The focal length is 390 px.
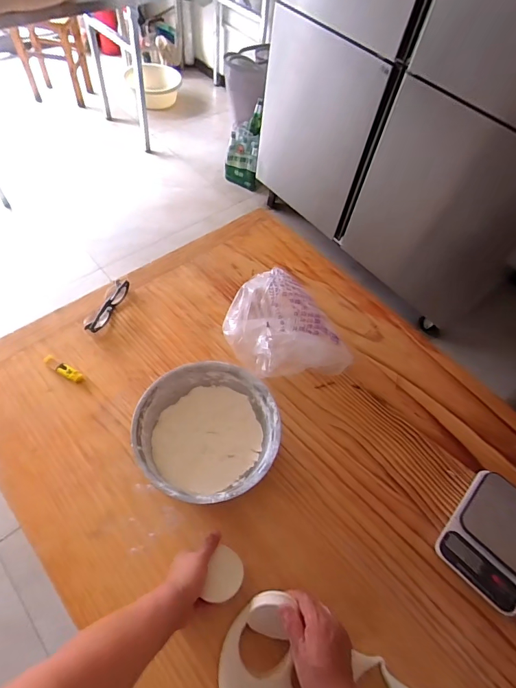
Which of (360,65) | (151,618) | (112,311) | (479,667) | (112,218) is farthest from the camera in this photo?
(112,218)

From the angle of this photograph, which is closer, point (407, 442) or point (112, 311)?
point (407, 442)

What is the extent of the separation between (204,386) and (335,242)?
4.248ft

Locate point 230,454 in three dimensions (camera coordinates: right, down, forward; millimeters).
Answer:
(-50, 204, 712)

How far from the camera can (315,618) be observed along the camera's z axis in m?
0.485

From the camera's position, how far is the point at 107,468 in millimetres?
660

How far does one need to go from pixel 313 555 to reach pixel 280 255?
0.690m

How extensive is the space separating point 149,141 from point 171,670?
2613mm

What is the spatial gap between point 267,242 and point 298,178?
0.987 metres

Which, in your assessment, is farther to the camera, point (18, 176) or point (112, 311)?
point (18, 176)

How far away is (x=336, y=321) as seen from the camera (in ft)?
3.105

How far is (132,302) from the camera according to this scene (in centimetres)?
86.8

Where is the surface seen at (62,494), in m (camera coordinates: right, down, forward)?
(-0.323, 0.248, 0.635)

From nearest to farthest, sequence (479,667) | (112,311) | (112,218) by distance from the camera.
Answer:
(479,667) < (112,311) < (112,218)

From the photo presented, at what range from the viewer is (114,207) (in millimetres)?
2247

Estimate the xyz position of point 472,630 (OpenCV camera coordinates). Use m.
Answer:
(0.311, 0.415, 0.558)

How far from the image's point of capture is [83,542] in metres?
0.600

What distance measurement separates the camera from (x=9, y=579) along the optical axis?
1178 mm

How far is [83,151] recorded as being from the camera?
7.808 feet

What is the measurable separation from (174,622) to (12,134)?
2.695 metres

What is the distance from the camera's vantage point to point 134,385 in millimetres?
759

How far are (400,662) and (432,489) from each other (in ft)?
0.873

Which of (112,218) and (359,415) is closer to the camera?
(359,415)
